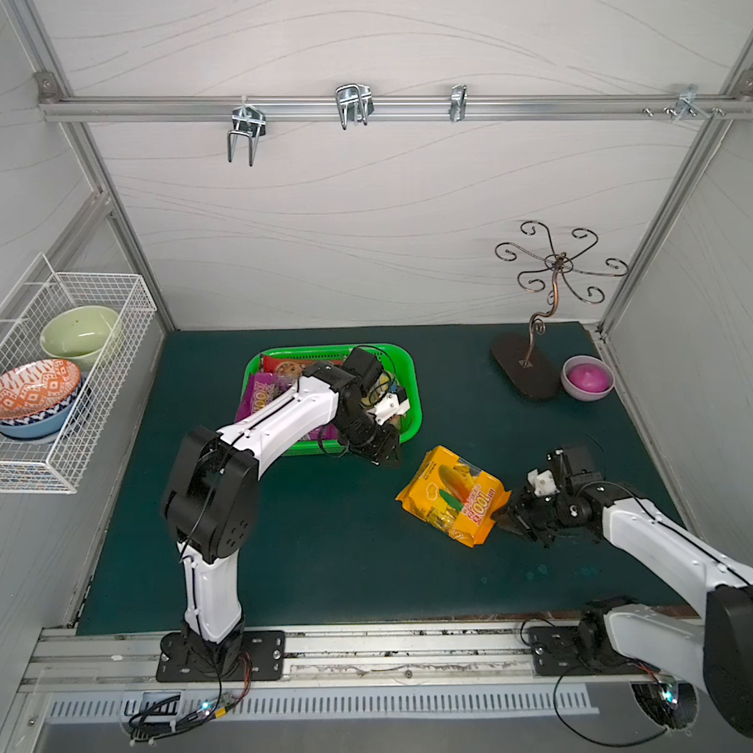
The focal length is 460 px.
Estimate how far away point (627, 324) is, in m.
1.212
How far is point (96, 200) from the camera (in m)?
0.923
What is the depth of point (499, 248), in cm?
92.2
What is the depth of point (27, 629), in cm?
73.5
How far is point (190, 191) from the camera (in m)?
0.974
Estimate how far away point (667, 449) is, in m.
1.067
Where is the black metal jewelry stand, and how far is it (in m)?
(536, 279), 0.861 m
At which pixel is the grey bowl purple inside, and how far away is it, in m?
(584, 378), 1.049 m
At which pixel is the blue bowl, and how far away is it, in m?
(46, 421), 0.581 m
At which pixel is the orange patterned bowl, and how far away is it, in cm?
(27, 387), 64.8 cm
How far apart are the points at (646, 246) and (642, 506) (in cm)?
71.1
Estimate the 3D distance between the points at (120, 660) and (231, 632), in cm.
26.5
